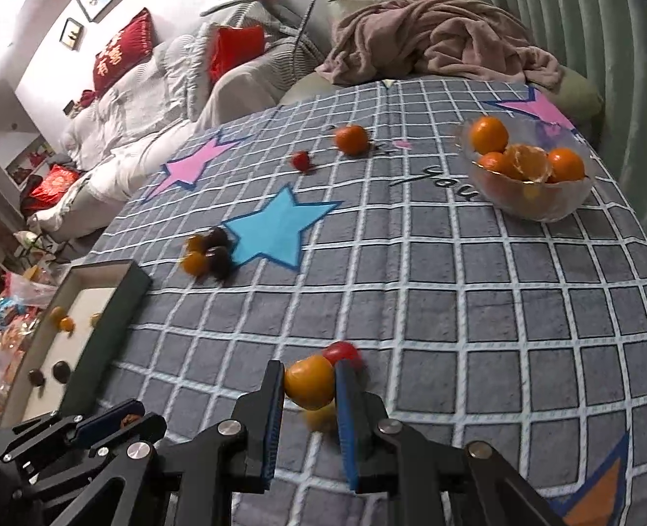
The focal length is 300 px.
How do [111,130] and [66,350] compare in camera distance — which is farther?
[111,130]

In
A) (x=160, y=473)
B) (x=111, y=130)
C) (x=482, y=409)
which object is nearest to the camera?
(x=160, y=473)

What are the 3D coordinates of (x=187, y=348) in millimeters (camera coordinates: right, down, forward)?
(-108, 67, 216)

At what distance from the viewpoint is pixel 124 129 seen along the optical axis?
1625 mm

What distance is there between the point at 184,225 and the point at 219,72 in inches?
37.52

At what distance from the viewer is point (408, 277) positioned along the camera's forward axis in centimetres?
19.9

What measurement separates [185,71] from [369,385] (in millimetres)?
1838

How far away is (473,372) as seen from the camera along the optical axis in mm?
145

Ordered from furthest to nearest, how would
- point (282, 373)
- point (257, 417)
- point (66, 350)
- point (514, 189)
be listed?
point (66, 350) → point (514, 189) → point (282, 373) → point (257, 417)

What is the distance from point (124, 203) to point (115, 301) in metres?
1.47

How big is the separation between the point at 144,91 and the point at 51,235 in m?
1.54

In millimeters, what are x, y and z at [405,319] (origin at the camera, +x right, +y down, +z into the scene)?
(51, 34, 179)

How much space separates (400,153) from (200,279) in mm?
245

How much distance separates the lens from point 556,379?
4.84 inches

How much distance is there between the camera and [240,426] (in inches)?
2.83

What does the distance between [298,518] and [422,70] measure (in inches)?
38.19

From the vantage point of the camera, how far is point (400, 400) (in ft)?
0.48

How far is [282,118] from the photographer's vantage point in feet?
1.64

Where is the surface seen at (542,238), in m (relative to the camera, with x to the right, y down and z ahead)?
(0.167, -0.023, 0.185)

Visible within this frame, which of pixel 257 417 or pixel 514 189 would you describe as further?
pixel 514 189

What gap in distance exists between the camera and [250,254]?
267mm

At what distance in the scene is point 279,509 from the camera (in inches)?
4.77

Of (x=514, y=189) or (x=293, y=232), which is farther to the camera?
(x=293, y=232)
